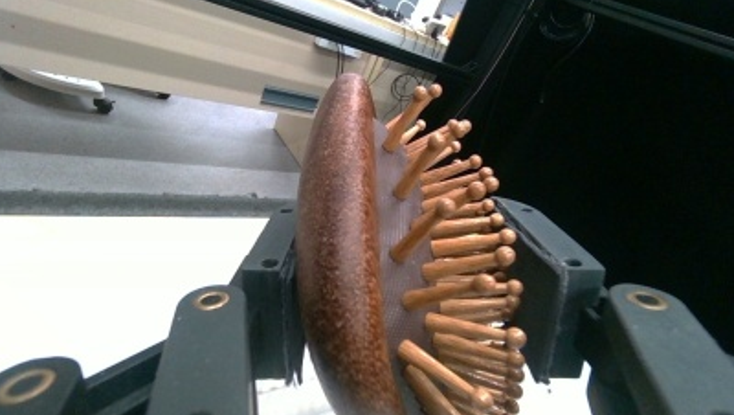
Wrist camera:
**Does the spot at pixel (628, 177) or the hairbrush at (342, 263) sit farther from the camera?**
spot at pixel (628, 177)

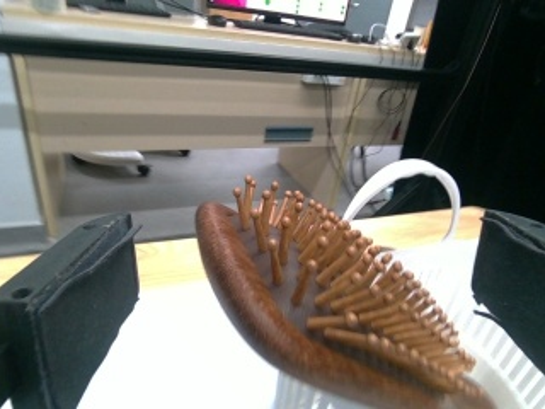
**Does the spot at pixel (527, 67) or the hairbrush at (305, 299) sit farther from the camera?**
spot at pixel (527, 67)

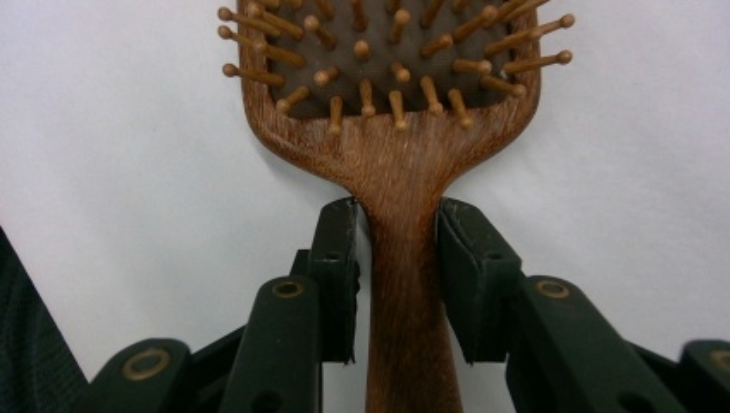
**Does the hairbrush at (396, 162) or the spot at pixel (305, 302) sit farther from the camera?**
hairbrush at (396, 162)

